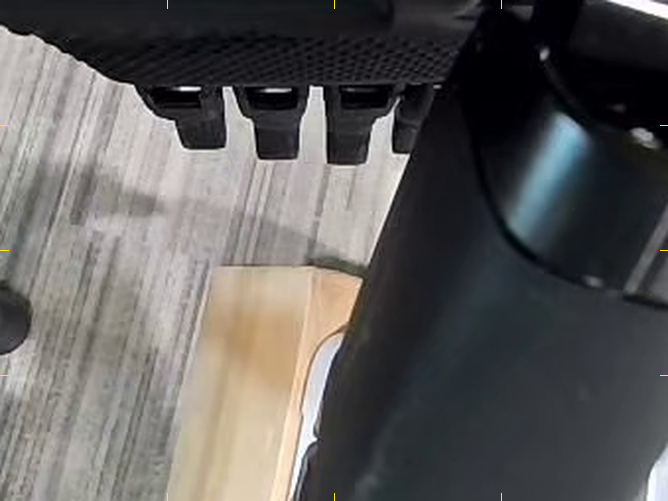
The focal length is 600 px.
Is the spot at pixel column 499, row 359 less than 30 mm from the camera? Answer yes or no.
no

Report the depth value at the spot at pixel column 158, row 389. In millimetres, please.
608 mm

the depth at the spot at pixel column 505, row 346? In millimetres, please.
62 mm

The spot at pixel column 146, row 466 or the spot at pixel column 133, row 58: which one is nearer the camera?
the spot at pixel column 133, row 58

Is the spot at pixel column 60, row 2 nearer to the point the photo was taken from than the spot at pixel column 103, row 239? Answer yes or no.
yes

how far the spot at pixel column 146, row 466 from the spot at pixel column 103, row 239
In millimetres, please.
227 mm

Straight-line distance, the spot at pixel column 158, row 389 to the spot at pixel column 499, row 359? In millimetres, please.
592 mm

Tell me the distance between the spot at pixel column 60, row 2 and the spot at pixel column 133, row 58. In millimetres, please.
32 mm

